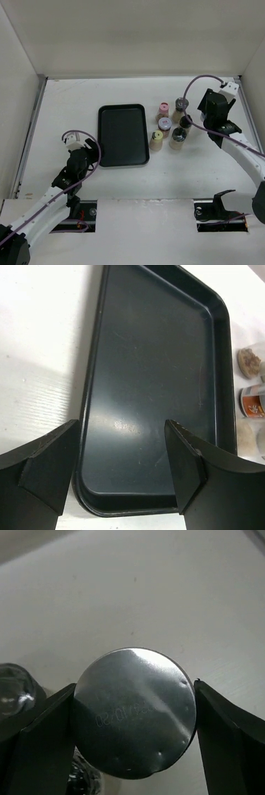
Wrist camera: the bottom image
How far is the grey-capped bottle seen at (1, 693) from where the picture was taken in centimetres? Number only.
23.8
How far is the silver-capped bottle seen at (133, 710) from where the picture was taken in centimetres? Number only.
11.7
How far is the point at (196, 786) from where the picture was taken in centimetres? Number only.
31.0
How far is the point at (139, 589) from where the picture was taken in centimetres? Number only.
40.9
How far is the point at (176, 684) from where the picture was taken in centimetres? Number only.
11.8
